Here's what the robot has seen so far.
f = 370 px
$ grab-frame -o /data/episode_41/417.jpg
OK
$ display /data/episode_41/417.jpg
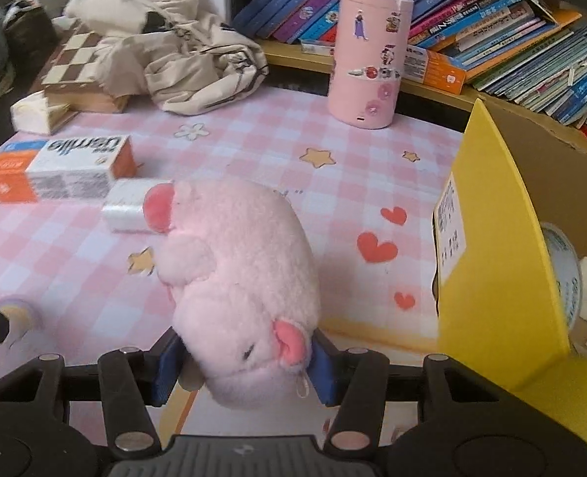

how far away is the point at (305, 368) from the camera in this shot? The point at (305, 368) sits about 0.118 metres away.
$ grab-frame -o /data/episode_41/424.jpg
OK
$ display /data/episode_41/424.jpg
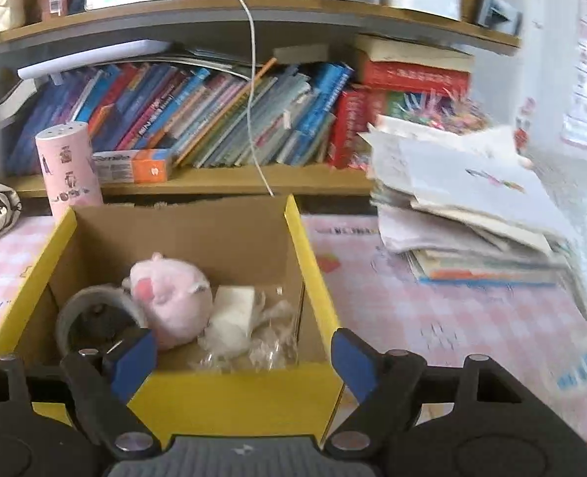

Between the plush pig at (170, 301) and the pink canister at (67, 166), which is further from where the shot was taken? The pink canister is further.
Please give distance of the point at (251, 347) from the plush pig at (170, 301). They're about 0.087 metres apart.
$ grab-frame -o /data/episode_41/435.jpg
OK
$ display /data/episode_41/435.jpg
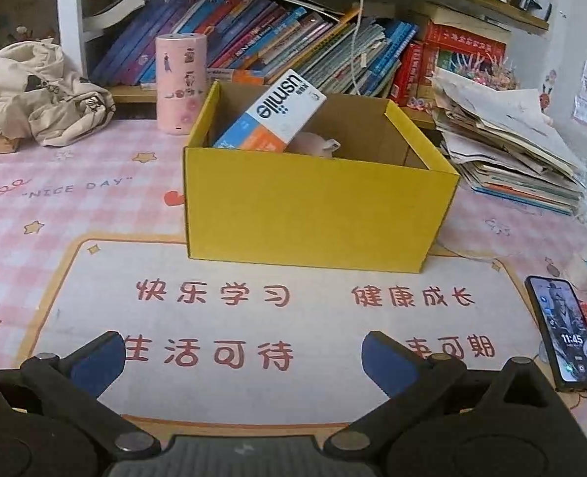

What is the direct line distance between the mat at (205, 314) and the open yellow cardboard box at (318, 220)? About 0.126 metres.
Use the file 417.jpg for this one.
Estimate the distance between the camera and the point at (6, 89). Estimated at 0.383 metres.
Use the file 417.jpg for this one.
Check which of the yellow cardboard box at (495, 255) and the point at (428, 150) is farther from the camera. The point at (428, 150), by depth.
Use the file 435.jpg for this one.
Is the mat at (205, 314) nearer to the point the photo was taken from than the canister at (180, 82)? yes
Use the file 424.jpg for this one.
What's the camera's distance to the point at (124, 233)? About 0.348 metres.
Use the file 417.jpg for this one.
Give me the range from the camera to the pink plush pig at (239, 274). Looks like 0.123 metres.
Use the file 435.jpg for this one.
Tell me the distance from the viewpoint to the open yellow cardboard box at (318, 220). Roughly 0.324 metres.
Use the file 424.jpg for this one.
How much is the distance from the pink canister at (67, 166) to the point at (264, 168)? Somewhere around 0.329 metres.
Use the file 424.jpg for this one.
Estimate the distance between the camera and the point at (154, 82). That's 0.533 metres.
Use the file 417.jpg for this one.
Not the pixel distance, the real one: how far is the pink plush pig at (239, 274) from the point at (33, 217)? Around 0.264 metres, point to point.
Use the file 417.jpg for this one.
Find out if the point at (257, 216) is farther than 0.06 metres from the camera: yes
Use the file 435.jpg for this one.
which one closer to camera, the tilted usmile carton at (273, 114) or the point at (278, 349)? Going with the point at (278, 349).
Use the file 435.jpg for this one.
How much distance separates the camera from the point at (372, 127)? It's roughly 0.482 metres from the lens.
